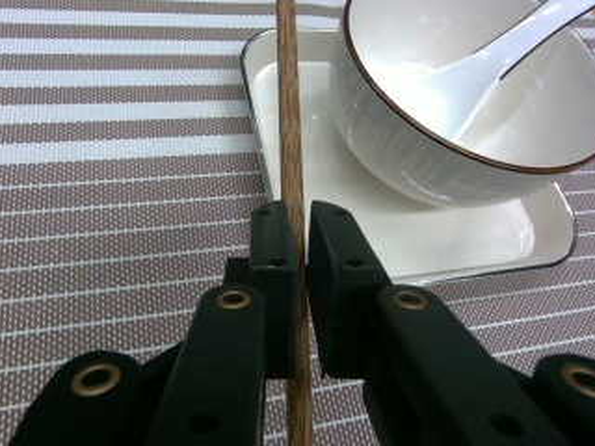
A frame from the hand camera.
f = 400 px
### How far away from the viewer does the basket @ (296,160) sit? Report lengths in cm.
no basket in view

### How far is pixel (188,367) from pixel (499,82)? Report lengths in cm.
approximately 19.2 cm

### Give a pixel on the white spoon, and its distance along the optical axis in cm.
(508,51), 19.0 cm

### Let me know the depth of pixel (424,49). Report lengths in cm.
approximately 20.8 cm

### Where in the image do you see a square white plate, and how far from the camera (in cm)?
(434,246), 20.0 cm

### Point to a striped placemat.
(52,186)

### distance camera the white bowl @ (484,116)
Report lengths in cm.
approximately 21.4 cm

